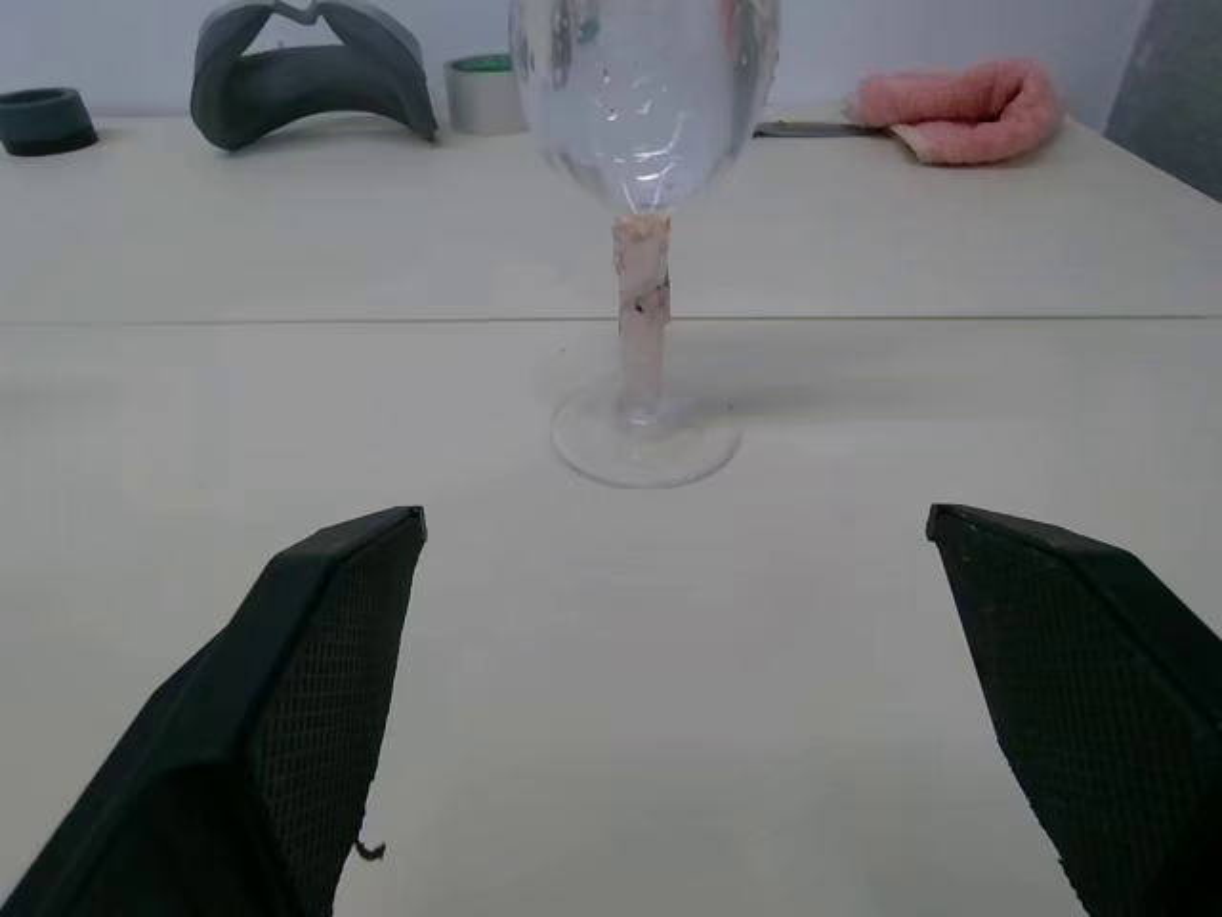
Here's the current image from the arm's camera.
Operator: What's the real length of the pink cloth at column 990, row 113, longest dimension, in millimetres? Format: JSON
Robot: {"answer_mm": 124}
